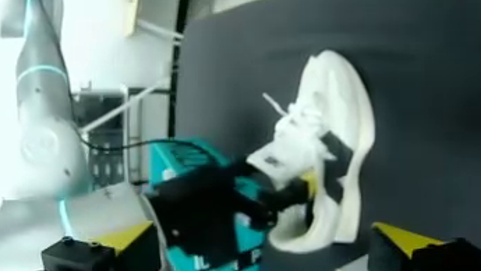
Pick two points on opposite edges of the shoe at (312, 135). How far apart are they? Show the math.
Physical size ~ 28.4 cm
Edge pixels: (292, 252), (328, 50)
Size in the image = sqrt((328 - 292)**2 + (252 - 50)**2) = 205 px
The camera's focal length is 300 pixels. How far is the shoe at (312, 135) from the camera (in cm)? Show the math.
Depth = focal length * physical size / size in the image = 300 * 28.4 / 205 = 41.6 cm
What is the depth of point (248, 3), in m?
0.668
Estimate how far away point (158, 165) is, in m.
0.847
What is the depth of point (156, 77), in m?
3.161
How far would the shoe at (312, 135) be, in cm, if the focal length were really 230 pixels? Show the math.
Depth = focal length * physical size / size in the image = 230 * 28.4 / 205 = 31.9 cm
